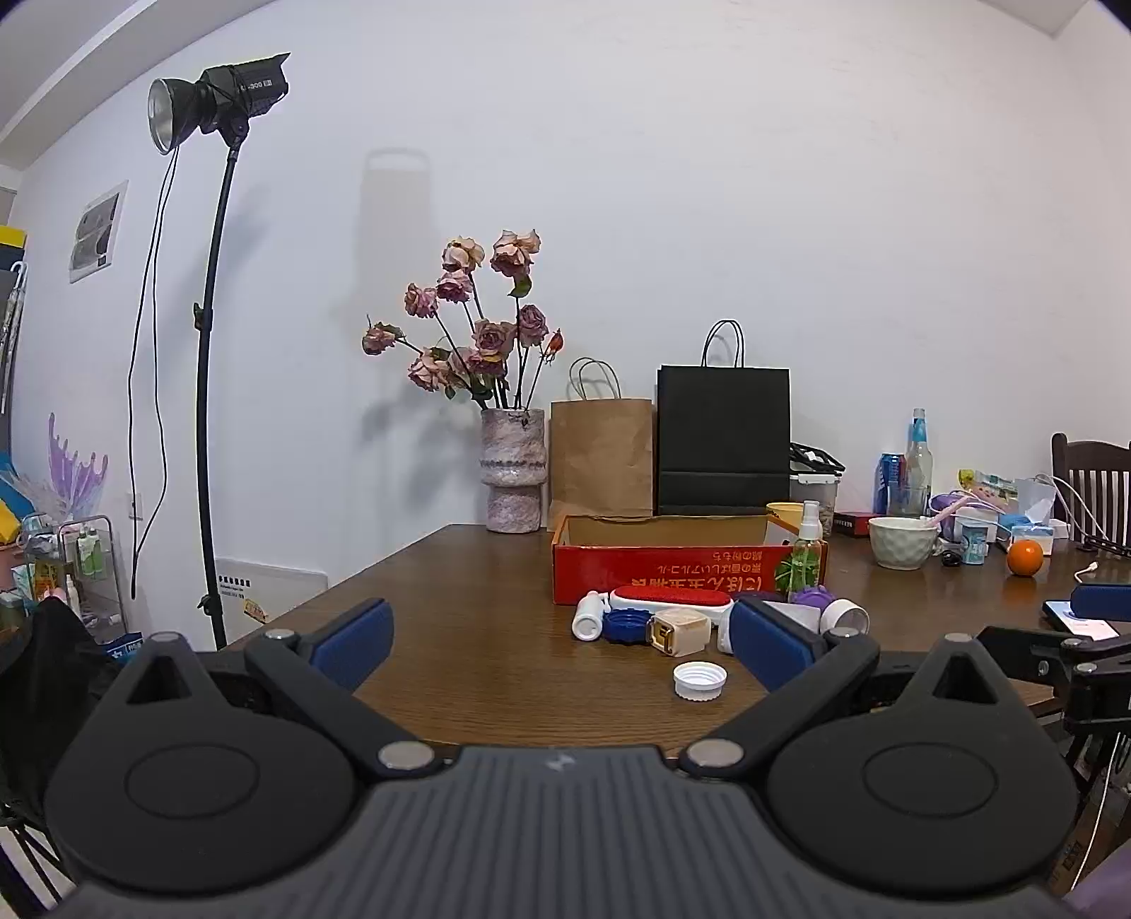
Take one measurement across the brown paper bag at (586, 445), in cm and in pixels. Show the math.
True size: about 20.9 cm
Edges: (549, 445), (652, 445)
Size in pixels = 652 - 549 = 103 px
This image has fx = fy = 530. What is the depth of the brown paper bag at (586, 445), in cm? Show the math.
Depth = focal length * true size / size in pixels = 530 * 20.9 / 103 = 107.5 cm
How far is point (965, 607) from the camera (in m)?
0.49
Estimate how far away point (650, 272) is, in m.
1.06
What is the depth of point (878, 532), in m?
0.70
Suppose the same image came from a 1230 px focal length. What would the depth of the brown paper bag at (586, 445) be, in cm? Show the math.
Depth = focal length * true size / size in pixels = 1230 * 20.9 / 103 = 249.6 cm
